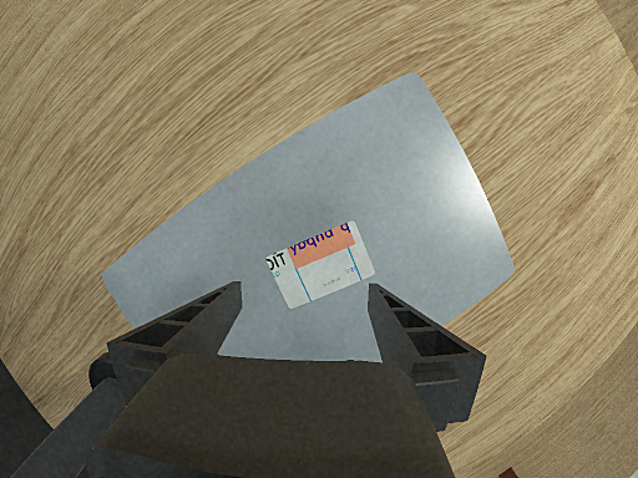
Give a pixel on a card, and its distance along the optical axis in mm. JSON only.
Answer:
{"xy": [320, 265], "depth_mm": 275}

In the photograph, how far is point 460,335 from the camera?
29.2 cm

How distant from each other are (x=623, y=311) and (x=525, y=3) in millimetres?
459

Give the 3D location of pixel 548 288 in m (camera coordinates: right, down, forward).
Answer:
(0.268, 0.057, 0.287)

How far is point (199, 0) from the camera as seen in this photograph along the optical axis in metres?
0.234

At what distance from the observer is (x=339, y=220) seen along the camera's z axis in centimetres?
27.0

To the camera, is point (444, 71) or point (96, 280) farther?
point (96, 280)

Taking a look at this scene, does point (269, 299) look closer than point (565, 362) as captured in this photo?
Yes

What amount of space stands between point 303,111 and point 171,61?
146mm

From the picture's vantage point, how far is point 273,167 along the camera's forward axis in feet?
0.860

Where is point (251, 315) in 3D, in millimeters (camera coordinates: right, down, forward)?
(-64, 73, 282)

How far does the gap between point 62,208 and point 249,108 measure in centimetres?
24.1

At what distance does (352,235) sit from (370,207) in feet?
0.099

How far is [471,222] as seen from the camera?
0.895 feet

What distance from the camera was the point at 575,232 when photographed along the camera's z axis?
278 millimetres

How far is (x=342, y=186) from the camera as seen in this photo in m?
0.266

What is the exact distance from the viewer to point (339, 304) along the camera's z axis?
0.282m
